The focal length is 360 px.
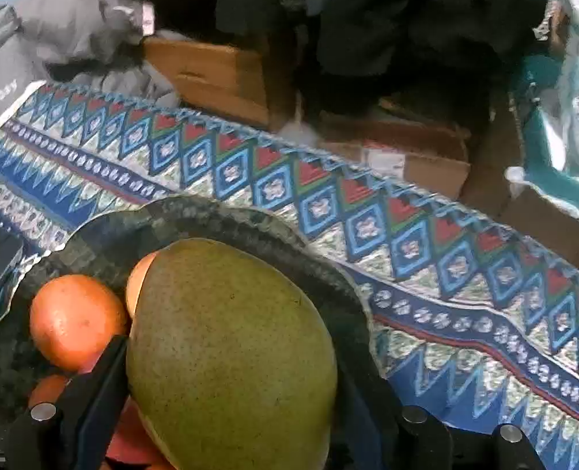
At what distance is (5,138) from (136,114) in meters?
0.194

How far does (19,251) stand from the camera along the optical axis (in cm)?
25.2

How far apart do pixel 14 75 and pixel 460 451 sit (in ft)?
1.885

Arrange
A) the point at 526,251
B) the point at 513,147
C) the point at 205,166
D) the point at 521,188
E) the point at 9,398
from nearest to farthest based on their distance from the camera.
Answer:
the point at 9,398
the point at 526,251
the point at 205,166
the point at 521,188
the point at 513,147

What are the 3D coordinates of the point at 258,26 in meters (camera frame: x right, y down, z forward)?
(-0.034, -0.312, 0.465)

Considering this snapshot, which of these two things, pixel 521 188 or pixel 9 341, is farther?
pixel 521 188

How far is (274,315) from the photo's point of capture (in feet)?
0.286

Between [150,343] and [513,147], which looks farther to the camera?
[513,147]

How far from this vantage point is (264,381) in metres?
0.079

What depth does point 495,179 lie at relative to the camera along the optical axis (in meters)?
0.445

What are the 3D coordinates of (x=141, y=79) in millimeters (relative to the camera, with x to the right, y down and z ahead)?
(-328, -369, 718)

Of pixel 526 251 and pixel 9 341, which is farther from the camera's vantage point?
pixel 526 251

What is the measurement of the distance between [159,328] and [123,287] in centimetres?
16.4

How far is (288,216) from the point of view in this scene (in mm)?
256

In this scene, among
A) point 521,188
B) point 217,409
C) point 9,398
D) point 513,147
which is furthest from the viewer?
point 513,147

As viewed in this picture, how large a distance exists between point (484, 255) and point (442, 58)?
0.367 m

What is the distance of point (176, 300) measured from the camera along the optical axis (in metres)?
0.087

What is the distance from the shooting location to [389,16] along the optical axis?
36.8 centimetres

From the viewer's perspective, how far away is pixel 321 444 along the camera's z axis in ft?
0.290

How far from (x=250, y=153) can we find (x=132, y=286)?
0.142 metres

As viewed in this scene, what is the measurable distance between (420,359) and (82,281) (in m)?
0.211

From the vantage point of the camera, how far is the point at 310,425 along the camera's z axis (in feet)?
0.275

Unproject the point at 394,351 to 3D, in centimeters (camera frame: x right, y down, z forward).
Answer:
(6.6, 7.0, 20.3)
